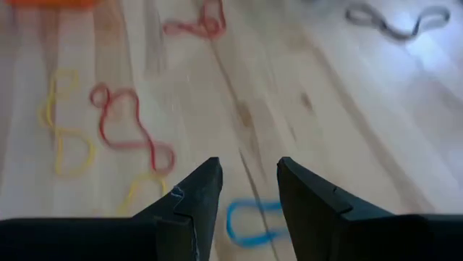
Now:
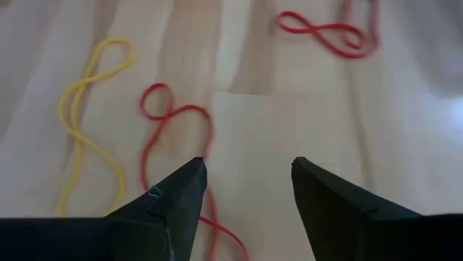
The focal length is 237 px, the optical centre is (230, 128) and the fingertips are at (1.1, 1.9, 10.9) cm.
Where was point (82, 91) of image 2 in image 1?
[50, 104]
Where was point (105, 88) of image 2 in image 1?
[65, 97]
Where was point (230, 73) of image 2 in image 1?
[141, 66]
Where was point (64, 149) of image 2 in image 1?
[49, 138]
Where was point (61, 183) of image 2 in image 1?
[53, 157]
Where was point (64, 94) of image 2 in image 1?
[40, 107]
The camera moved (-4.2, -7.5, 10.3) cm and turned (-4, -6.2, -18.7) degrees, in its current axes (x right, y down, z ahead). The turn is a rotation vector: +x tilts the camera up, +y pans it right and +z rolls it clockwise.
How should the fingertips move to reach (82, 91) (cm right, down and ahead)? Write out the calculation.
In image 1: (50, 104)
Lens distortion: small
Without the rotation = (50, 104) rotated by (4, 6.2, 18.7) degrees = (103, 40)
Disparity in y = 40 - 91 = -51 px
Pixels from centre = 40 - 128 = -88 px
Depth = (focal length * move down - pixels from centre * move ahead) / disparity = (237 * (-7.5) - (-88) * 10.3) / (-51) = (-1777.5 - (-906.4)) / (-51) = -871.1 / (-51) = 17.1 cm
Right of the camera = (x - centre x) * depth / focal length = (82 - 230) * 17.1 / 237 = -10.7 cm
Down from the camera = (y - centre y) * depth / focal length = (91 - 128) * 17.1 / 237 = -2.7 cm
From the fingertips = (right, down, depth) - fingertips = (-10.7, -2.7, 17.1) - (1.1, 1.9, 10.9) = (-11.8, -4.6, 6.2) cm
Would closing now pinch that exact spot? no
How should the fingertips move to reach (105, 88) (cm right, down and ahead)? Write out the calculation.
In image 1: (65, 97)
Lens distortion: small
Without the rotation = (65, 97) rotated by (4, 6.2, 18.7) degrees = (117, 37)
Disparity in y = 37 - 88 = -51 px
Pixels from centre = 37 - 128 = -91 px
Depth = (focal length * move down - pixels from centre * move ahead) / disparity = (237 * (-7.5) - (-91) * 10.3) / (-51) = (-1777.5 - (-937.3)) / (-51) = -840.2 / (-51) = 16.5 cm
Right of the camera = (x - centre x) * depth / focal length = (105 - 230) * 16.5 / 237 = -8.7 cm
Down from the camera = (y - centre y) * depth / focal length = (88 - 128) * 16.5 / 237 = -2.8 cm
From the fingertips = (right, down, depth) - fingertips = (-8.7, -2.8, 16.5) - (1.1, 1.9, 10.9) = (-9.8, -4.7, 5.6) cm
Would closing now pinch that exact spot? no
